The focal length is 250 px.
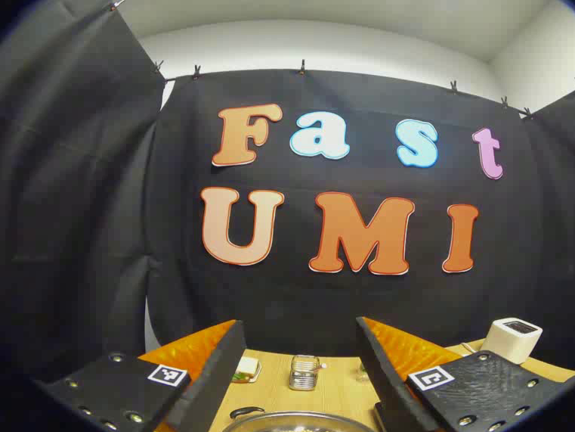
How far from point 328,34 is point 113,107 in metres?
1.248

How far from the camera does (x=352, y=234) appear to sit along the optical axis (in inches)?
32.10

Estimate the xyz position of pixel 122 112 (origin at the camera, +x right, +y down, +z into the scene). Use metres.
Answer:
(-0.676, -0.457, 0.722)

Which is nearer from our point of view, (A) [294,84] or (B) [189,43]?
(A) [294,84]

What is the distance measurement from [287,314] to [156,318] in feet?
1.797

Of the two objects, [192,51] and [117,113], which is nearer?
[117,113]

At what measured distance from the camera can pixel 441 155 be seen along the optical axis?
75.4 cm

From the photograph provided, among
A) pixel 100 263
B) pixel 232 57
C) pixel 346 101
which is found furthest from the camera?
pixel 232 57

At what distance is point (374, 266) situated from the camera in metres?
0.791

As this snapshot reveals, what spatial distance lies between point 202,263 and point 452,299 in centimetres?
97.5

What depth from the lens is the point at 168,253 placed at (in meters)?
0.888

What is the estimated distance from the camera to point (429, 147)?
2.512ft

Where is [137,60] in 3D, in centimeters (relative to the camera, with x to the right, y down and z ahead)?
(-70.7, -78.3, 72.0)

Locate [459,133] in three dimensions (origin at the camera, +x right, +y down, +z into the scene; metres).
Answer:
(0.692, -0.369, 0.738)

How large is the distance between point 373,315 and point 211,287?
62.5cm

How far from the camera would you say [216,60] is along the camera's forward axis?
1.077 meters

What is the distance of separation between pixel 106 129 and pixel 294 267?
912mm

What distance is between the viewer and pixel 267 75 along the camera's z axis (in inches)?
36.30

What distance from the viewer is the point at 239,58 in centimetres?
106.7

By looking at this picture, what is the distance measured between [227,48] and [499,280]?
6.269 feet

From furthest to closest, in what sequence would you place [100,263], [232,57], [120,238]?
[232,57] → [120,238] → [100,263]

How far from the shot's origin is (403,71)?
0.954 meters

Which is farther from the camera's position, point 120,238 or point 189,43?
point 189,43
